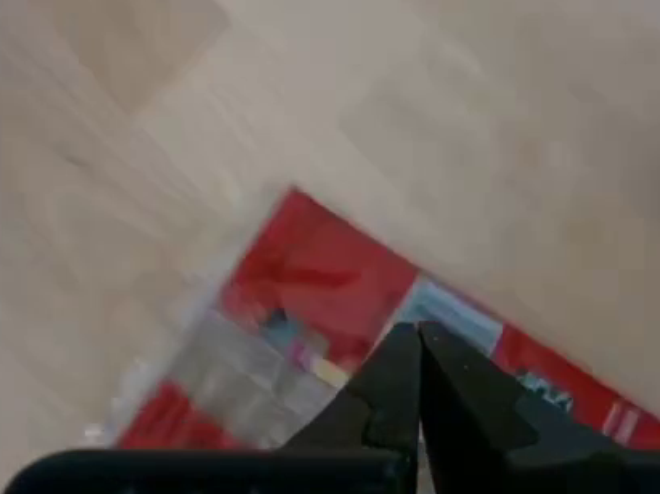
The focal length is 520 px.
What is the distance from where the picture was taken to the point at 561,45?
6.29 inches

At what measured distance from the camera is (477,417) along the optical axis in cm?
6.5

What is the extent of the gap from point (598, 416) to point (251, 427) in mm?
95

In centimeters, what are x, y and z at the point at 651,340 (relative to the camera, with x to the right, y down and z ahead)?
(9.0, 2.6, 13.9)

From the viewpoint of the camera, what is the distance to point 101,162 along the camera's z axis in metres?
0.176

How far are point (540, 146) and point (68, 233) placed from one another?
152 millimetres

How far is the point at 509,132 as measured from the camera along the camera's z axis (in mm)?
157

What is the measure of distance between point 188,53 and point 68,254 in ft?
0.253

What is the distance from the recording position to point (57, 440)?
161mm

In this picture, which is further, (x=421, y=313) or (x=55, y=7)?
(x=55, y=7)

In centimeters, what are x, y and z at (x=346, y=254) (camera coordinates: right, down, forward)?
(0.5, 0.2, 14.8)

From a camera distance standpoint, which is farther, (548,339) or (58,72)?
(58,72)

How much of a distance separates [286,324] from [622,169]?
0.358 ft

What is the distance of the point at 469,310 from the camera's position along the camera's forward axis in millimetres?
142

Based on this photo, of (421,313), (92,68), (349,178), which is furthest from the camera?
(92,68)

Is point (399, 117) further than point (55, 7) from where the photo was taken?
No

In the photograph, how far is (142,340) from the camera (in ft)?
0.533

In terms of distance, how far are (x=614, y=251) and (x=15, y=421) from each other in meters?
0.187

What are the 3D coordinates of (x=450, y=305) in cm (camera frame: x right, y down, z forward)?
(3.3, 1.6, 14.2)

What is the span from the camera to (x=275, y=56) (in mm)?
174

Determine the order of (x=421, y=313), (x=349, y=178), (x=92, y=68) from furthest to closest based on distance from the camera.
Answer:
(x=92, y=68) > (x=349, y=178) > (x=421, y=313)

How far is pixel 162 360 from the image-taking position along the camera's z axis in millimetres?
160

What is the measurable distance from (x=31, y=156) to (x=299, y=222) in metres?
0.097
